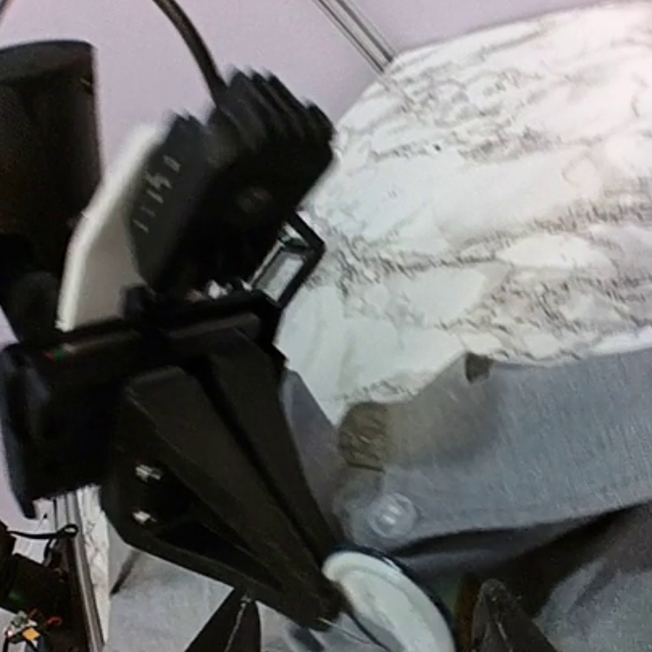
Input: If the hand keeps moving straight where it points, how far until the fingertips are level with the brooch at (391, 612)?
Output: 0.5 inches.
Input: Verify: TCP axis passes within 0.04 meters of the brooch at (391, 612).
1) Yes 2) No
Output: 1) Yes
